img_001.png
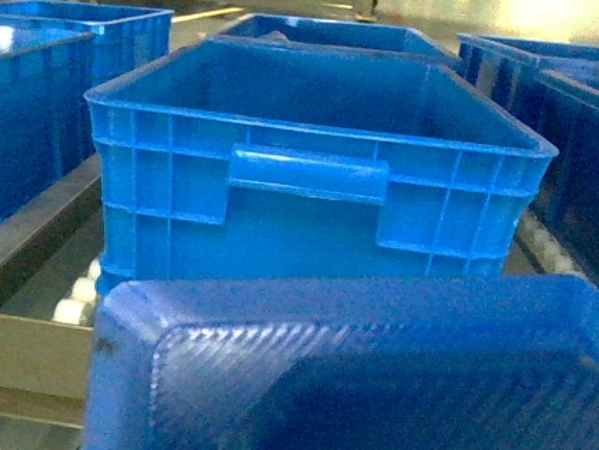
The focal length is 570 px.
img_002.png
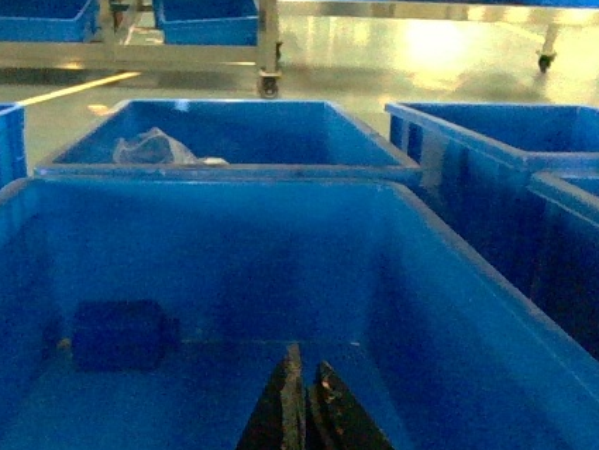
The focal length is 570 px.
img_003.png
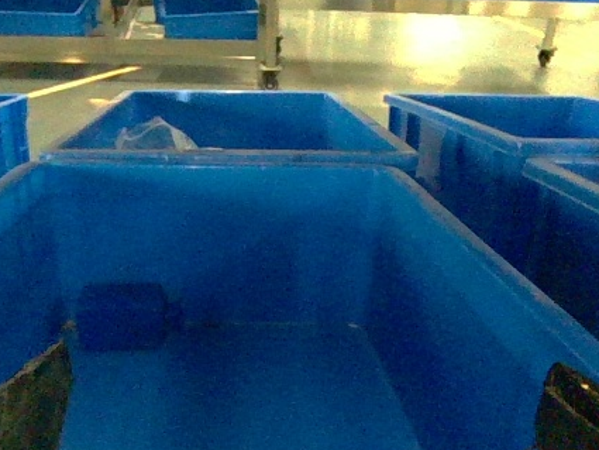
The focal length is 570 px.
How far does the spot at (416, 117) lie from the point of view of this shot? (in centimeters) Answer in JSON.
{"estimate_cm": 84.5}

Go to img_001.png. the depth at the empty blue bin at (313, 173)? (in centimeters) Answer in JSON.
{"estimate_cm": 37.6}

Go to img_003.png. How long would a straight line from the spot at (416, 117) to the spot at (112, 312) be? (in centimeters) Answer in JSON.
{"estimate_cm": 54.8}

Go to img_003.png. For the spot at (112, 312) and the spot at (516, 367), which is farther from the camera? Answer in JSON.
{"estimate": "spot at (112, 312)"}

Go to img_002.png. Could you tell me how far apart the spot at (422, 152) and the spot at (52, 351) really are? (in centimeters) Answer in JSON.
{"estimate_cm": 55.2}

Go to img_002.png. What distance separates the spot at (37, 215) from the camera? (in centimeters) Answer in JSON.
{"estimate_cm": 45.2}

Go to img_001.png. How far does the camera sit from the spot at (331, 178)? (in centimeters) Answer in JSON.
{"estimate_cm": 37.6}

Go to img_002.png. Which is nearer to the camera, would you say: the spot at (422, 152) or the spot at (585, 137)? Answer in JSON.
{"estimate": "spot at (422, 152)"}

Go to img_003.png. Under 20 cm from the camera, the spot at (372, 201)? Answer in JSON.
{"estimate": false}

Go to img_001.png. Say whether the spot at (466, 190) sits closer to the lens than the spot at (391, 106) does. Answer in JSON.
{"estimate": true}

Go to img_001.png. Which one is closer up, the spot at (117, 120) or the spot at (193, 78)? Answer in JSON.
{"estimate": "spot at (117, 120)"}

